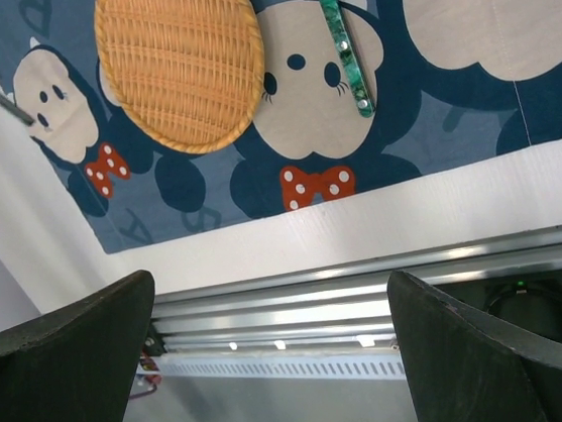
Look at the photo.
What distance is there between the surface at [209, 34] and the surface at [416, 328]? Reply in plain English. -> 0.305 metres
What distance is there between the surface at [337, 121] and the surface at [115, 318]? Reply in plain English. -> 0.264 metres
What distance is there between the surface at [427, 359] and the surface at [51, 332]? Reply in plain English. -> 0.097 metres
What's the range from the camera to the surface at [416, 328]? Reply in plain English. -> Maybe 0.121 metres.
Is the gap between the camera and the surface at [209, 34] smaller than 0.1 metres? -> no
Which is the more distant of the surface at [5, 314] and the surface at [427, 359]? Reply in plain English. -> It would be the surface at [5, 314].
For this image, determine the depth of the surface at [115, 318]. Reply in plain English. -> The camera is 0.112 metres from the surface at [115, 318].
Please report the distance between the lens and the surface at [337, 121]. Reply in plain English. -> 0.334 metres, roughly.
